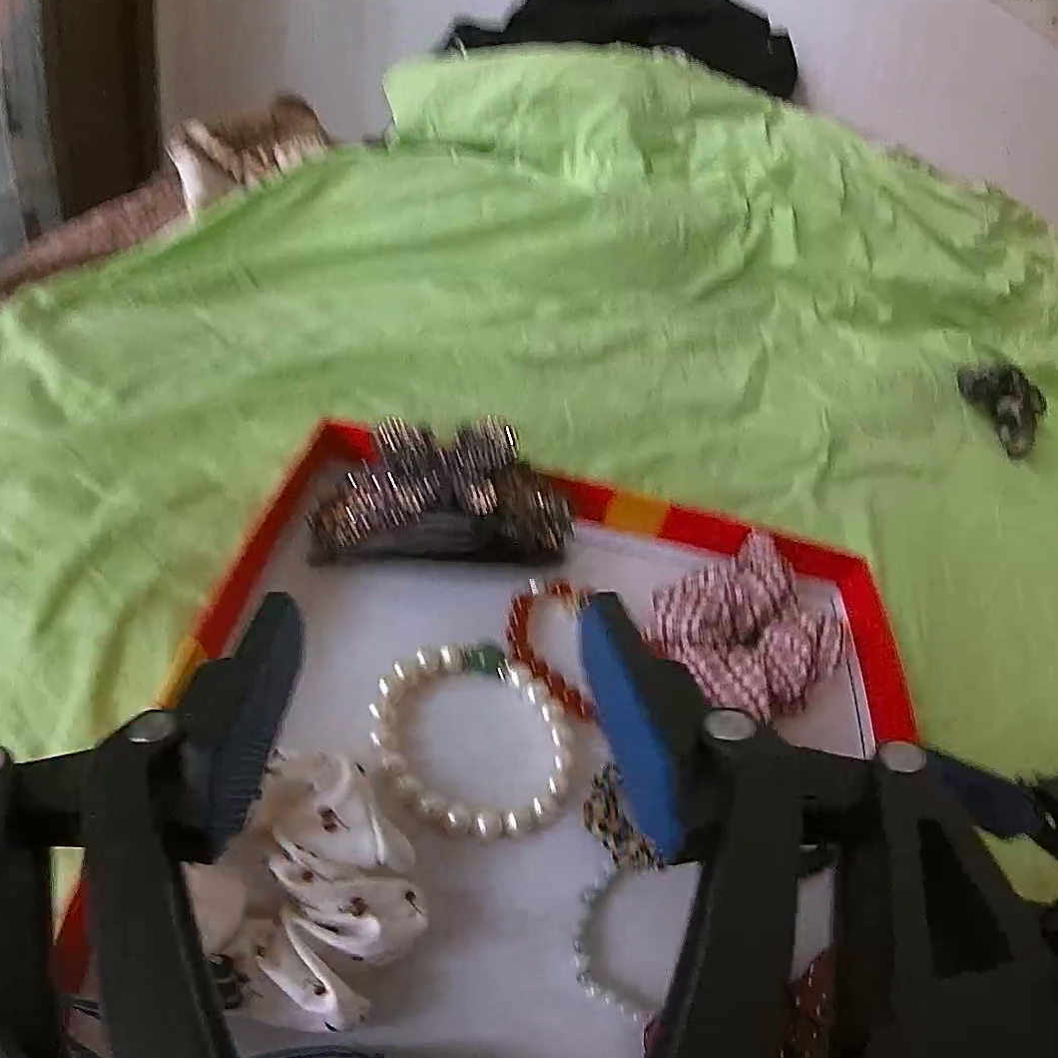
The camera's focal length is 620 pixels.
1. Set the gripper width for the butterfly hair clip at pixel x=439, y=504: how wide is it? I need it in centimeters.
I'd estimate 4.6 centimeters.
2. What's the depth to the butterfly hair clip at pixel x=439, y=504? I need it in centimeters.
Depth: 20.4 centimeters.
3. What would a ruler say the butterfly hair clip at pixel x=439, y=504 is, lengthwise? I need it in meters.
0.091 meters or so.
